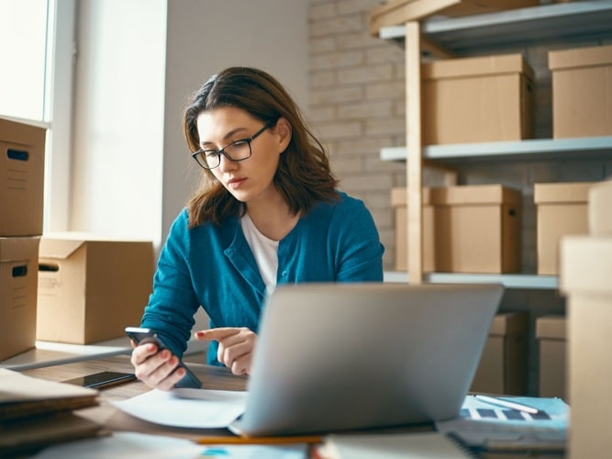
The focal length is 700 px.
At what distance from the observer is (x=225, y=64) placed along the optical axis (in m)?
2.56

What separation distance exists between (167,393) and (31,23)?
1665 millimetres

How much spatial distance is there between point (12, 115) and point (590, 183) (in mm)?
1836

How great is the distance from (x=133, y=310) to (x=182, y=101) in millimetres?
712

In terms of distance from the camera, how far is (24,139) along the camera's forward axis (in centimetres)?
177

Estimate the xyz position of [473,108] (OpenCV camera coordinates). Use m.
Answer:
(0.54, -0.39, 2.25)

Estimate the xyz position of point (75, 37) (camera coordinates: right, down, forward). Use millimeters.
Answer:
(-795, -664, 2417)

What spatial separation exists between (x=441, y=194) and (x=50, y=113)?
1.34 meters

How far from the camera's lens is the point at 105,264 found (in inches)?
80.9

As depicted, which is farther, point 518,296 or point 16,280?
point 518,296

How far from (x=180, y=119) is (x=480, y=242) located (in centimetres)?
107

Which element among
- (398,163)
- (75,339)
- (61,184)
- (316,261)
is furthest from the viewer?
(398,163)

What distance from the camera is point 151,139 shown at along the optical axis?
2.30m

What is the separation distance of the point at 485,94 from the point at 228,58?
95 cm

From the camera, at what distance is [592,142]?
207cm

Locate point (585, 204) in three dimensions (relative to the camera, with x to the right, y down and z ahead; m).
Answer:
(0.84, -0.08, 2.08)

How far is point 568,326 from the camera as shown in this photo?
63 cm

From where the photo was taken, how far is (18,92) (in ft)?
7.40

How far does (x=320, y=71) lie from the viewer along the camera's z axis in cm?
305

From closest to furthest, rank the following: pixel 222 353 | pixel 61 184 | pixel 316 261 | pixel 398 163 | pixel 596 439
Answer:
pixel 596 439 < pixel 222 353 < pixel 316 261 < pixel 61 184 < pixel 398 163

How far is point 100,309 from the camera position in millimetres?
2054

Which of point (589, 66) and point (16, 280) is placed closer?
point (16, 280)

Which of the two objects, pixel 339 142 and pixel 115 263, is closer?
pixel 115 263
